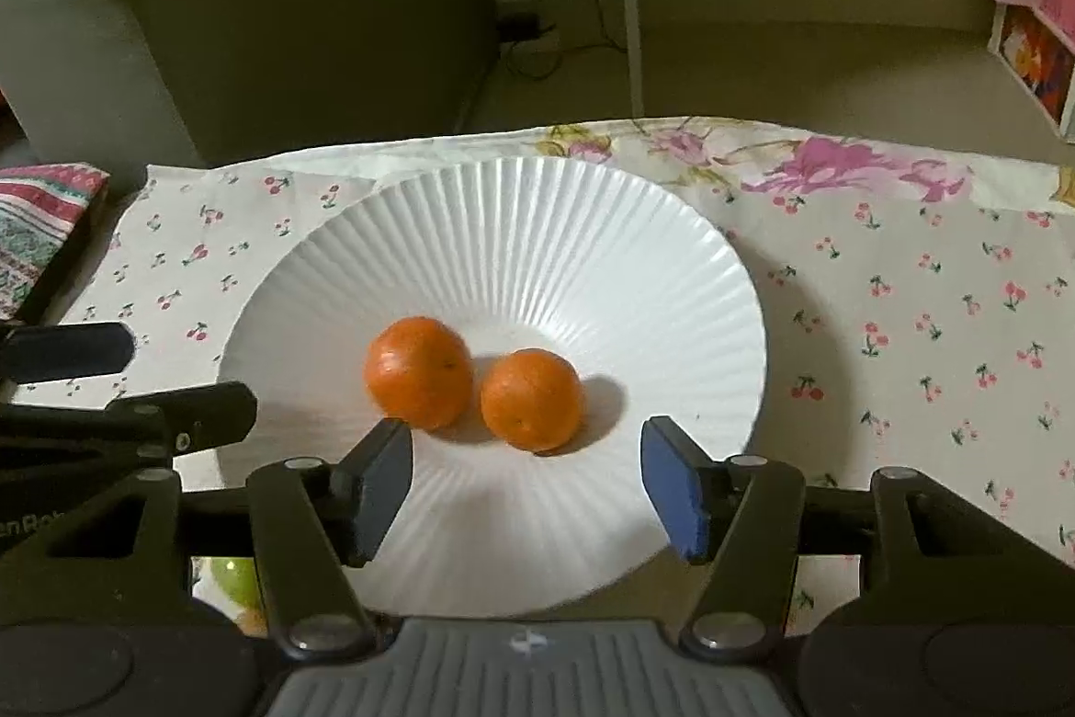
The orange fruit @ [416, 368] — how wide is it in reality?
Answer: My estimate is 4.0 centimetres.
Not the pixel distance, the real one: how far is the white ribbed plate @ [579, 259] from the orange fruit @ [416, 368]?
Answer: About 9.1 centimetres apart.
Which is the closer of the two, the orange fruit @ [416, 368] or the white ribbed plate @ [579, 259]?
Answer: The orange fruit is nearer the lens.
